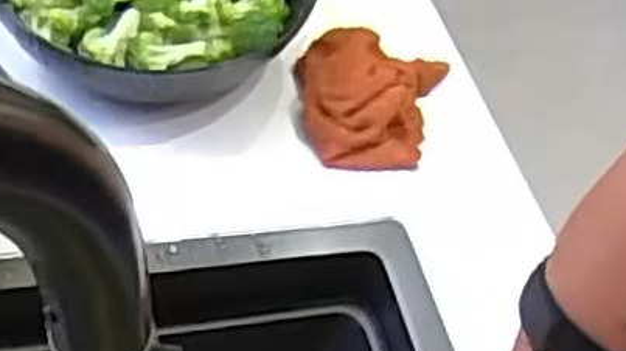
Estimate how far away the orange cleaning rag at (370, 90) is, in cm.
77.6
